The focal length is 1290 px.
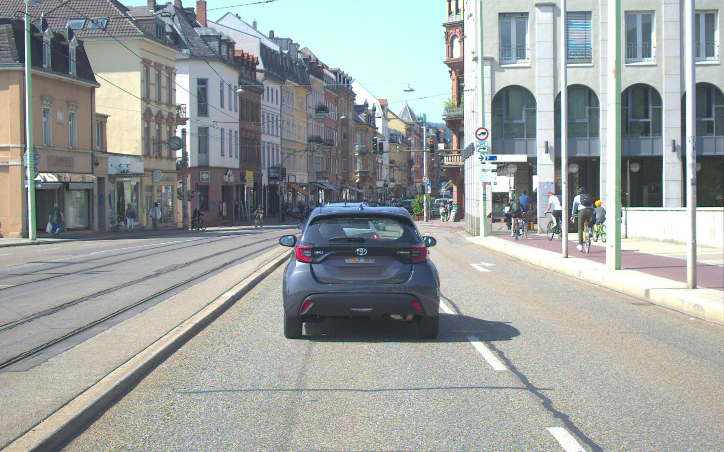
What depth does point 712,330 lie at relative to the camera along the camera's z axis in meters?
16.0

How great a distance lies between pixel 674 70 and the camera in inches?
2295

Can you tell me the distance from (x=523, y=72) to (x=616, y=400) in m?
49.5

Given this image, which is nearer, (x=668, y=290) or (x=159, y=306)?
(x=159, y=306)

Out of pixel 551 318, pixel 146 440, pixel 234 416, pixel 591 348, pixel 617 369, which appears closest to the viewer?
pixel 146 440

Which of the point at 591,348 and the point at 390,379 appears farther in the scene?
the point at 591,348

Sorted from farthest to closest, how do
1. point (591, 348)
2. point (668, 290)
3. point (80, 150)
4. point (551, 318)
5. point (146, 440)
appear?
point (80, 150), point (668, 290), point (551, 318), point (591, 348), point (146, 440)

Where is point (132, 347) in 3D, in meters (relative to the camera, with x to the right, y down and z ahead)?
(-2.26, 1.26, 12.90)

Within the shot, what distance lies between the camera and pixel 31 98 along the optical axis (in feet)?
201

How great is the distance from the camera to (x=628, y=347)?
13.9 meters

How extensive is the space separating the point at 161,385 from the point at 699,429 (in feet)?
14.4

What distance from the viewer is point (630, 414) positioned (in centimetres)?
955

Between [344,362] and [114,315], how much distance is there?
5.62 meters

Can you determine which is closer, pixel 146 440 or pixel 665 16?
pixel 146 440

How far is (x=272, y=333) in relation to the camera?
49.9ft

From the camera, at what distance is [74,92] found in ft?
221

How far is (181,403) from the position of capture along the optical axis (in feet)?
32.4

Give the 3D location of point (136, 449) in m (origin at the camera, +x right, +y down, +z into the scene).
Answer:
(-1.39, 1.42, 8.06)

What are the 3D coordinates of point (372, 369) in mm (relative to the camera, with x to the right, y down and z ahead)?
(117, 1367, 11982)

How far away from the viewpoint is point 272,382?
11122 mm

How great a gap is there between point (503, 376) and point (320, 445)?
12.0 ft

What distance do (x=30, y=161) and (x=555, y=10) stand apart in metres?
25.5

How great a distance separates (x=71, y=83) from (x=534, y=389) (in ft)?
194
